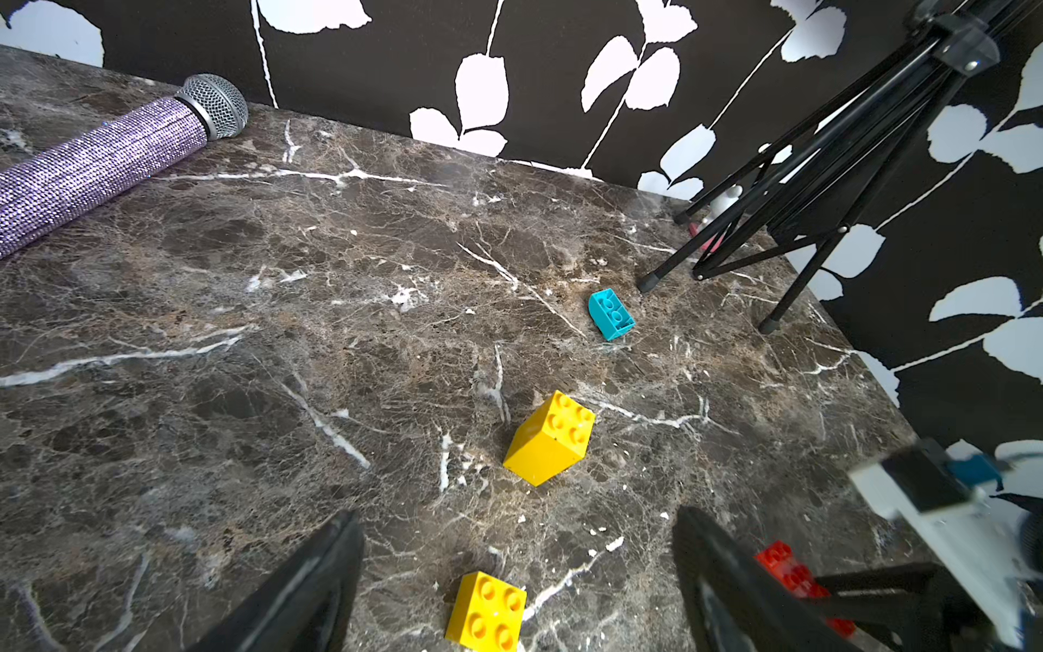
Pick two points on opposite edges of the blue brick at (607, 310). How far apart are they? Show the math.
Physical size ≈ 5.2 cm
Opposite edges: (596, 292), (622, 334)
Apparent size = √((622 - 596)² + (334 - 292)²) = 49 px
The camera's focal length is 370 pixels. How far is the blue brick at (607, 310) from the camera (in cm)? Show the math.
Distance = focal length × physical size / apparent size = 370 × 5.2 / 49 = 39.3 cm
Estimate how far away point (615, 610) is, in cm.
26.0
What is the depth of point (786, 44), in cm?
50.4
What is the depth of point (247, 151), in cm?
36.6
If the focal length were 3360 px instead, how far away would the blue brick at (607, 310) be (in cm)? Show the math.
Distance = focal length × physical size / apparent size = 3360 × 5.2 / 49 = 356.6 cm
